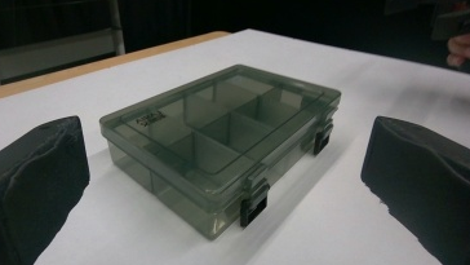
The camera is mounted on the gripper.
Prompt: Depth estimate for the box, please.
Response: About 8.7 inches

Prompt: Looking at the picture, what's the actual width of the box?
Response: About 7.7 inches

